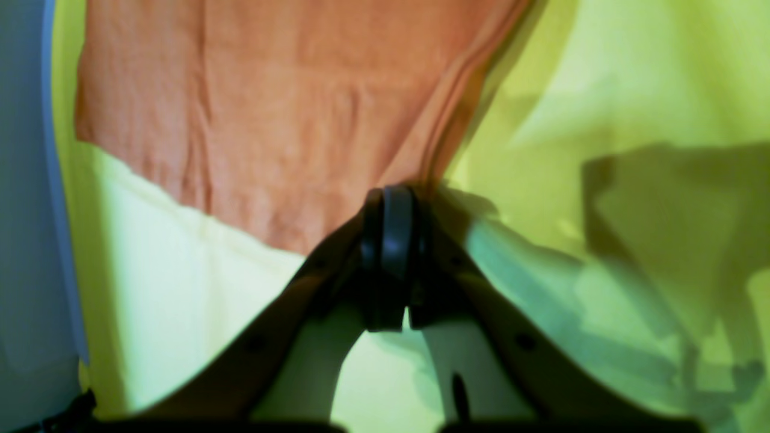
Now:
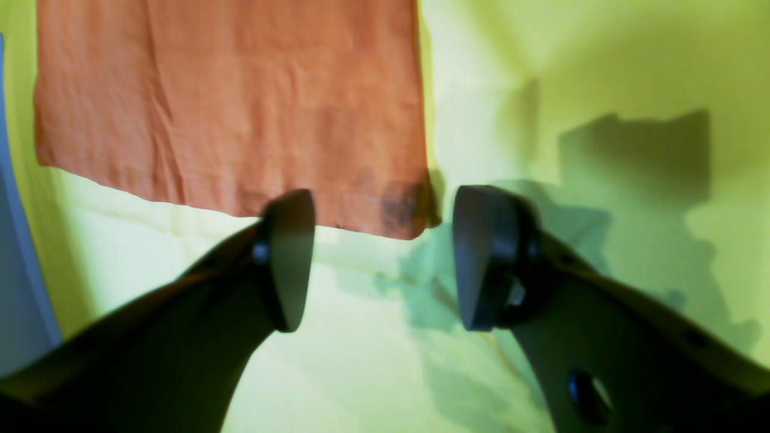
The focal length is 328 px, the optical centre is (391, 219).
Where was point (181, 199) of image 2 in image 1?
[208, 211]
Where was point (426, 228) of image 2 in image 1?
hidden
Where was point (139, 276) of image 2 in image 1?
[158, 274]
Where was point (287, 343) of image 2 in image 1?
hidden
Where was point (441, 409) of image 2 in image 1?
out of view
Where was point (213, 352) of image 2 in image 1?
on the gripper
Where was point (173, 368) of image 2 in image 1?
on the gripper
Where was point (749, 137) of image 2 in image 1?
out of view
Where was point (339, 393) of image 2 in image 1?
out of view
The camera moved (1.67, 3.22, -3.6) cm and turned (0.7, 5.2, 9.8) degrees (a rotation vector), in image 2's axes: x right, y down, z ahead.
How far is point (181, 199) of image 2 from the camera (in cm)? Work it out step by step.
In image 1: (208, 211)
Lens distortion: small
Without the rotation = (208, 211) rotated by (-0.7, -5.2, -9.8) degrees = (169, 250)
Disparity in y = 250 - 199 = 51 px
Pixels from centre = 250 - 219 = 31 px
Depth = (focal length · move down - pixels from centre · move ahead) / disparity = (328 · 3.22 - 31 · (-3.6)) / 51 = (1056.16 - (-111.6)) / 51 = 1167.76 / 51 = 22.9 cm
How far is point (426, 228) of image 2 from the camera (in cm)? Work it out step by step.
In image 1: hidden, so can't triangulate
Depth by eye ≈ 16.9 cm
